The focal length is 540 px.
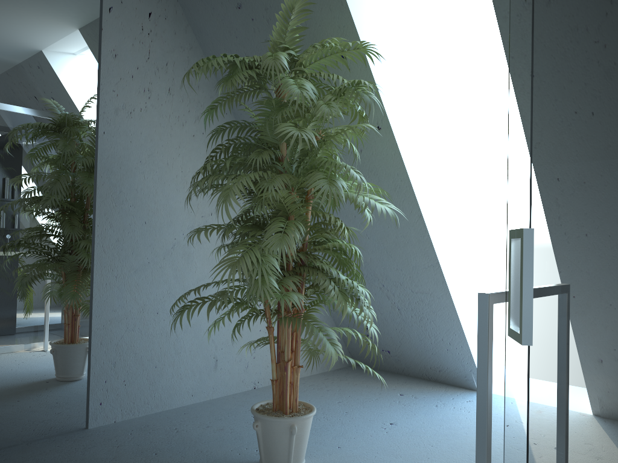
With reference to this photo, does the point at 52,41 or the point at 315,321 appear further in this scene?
the point at 52,41

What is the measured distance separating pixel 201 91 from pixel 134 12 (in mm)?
566

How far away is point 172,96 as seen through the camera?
10.2ft

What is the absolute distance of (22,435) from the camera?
253cm

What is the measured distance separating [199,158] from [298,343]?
1.47 meters

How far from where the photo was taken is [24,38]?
2.54 metres

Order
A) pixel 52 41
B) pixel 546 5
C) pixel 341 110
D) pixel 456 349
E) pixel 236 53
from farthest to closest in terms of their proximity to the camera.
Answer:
pixel 456 349 → pixel 236 53 → pixel 52 41 → pixel 341 110 → pixel 546 5

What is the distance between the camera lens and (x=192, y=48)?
3229 millimetres

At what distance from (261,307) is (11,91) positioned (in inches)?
76.6

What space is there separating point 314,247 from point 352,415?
1288mm

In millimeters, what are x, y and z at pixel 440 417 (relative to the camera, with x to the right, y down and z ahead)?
(755, 1071, 3079)

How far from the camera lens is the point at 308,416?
2.24 metres

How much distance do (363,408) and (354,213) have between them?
1.19m

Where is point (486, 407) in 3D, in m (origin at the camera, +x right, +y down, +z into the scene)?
(0.44, 0.44, 1.34)

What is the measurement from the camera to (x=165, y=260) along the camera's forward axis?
309cm

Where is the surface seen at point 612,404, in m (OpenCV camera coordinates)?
(0.40, 0.23, 0.70)

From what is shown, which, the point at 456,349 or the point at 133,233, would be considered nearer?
the point at 133,233

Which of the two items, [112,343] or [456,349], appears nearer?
[112,343]

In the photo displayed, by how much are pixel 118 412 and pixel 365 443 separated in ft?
4.35

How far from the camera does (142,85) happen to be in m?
2.98

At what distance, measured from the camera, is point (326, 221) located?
99.4 inches

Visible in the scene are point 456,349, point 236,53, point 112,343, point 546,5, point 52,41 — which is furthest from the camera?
point 456,349

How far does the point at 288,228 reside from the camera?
6.79 ft
